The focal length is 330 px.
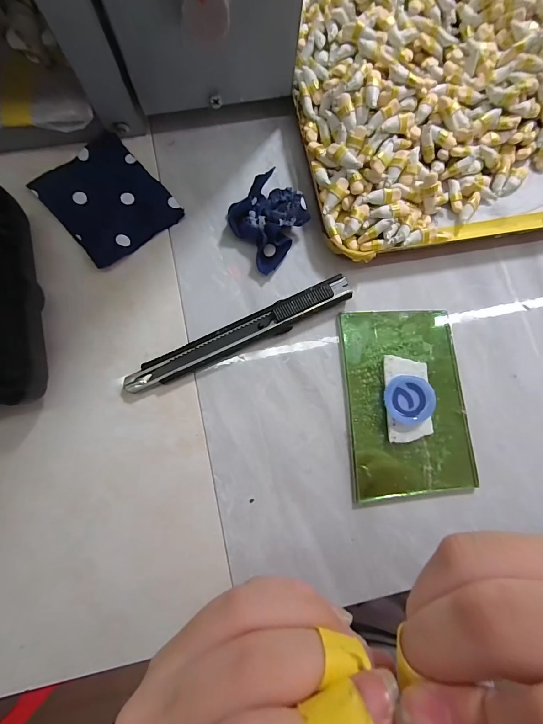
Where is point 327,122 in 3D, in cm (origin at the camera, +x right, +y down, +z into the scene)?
(3.2, -13.9, 19.0)

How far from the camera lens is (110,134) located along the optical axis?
0.193 m

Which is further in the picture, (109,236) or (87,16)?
(109,236)

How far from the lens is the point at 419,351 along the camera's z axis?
0.616 feet

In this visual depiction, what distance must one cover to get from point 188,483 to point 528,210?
26.2 cm

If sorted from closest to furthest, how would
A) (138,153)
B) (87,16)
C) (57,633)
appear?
(87,16), (57,633), (138,153)

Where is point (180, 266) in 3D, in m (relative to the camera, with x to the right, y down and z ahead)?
(-0.054, -0.056, 0.192)

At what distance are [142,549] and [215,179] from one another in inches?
8.56

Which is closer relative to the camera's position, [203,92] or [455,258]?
[203,92]

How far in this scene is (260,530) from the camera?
177 mm

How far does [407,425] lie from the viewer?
179 mm

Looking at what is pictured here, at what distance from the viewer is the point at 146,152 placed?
0.197m

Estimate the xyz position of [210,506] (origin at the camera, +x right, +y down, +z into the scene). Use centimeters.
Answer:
(-3.3, 7.9, 17.8)

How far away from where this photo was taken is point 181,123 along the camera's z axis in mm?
202

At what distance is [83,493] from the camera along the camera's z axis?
17.8 centimetres

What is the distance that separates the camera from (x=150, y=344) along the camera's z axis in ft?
0.611

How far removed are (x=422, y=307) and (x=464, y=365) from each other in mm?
42

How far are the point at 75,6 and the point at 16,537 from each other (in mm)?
247

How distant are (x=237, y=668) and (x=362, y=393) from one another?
5.09 inches

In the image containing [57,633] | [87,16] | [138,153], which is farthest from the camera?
[138,153]

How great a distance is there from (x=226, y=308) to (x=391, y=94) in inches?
5.83

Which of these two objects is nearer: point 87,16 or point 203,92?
point 87,16

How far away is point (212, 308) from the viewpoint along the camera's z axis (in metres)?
0.190
